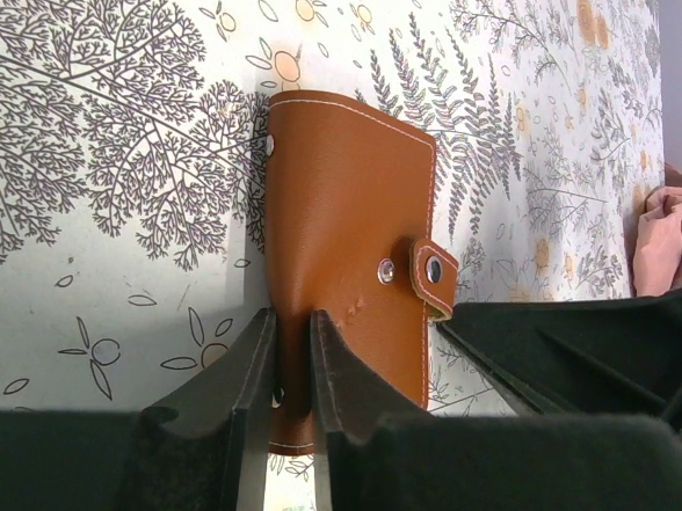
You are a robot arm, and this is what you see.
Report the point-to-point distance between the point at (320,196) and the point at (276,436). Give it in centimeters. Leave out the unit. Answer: 7.0
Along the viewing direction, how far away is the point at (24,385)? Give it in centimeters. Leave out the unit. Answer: 10.2
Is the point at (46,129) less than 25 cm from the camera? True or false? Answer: True
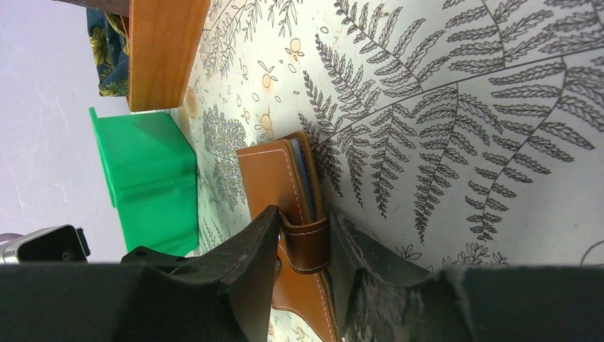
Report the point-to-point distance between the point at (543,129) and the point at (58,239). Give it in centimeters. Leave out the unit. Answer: 27.1
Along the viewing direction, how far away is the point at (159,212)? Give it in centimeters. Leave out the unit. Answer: 32.2
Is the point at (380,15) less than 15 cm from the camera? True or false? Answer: True
